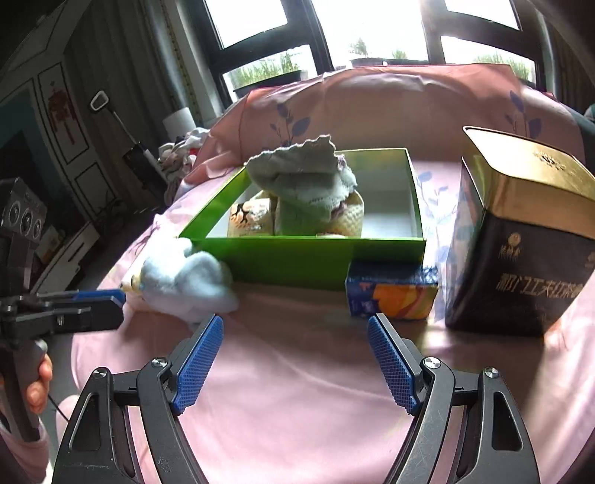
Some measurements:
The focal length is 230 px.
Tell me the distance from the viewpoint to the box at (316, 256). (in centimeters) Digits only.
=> 19.6
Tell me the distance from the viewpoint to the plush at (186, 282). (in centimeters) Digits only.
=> 19.1
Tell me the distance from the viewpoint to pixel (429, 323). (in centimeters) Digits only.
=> 16.9
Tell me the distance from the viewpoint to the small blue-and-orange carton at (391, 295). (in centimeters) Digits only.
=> 15.8
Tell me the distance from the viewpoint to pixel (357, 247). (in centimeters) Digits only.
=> 17.3
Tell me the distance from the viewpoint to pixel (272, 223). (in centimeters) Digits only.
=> 25.5
